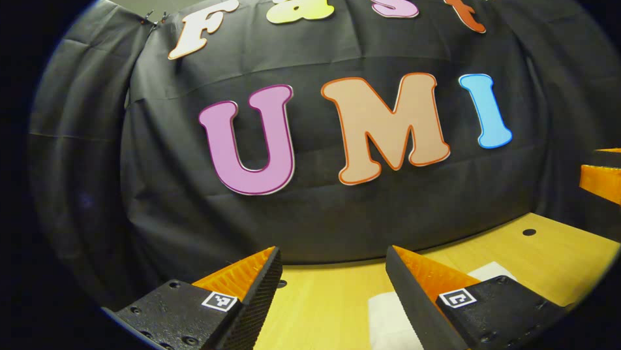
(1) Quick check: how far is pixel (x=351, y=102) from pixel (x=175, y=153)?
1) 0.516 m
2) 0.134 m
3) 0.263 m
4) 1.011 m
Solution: 1
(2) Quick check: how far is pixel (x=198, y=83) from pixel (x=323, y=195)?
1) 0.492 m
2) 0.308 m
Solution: 1
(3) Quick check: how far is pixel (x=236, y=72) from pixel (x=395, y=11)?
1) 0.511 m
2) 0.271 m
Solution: 1
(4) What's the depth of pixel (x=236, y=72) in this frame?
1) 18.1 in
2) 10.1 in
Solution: 1
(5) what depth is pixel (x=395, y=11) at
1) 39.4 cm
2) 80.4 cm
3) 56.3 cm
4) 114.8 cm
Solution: 1
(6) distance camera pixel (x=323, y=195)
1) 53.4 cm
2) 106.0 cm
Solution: 1
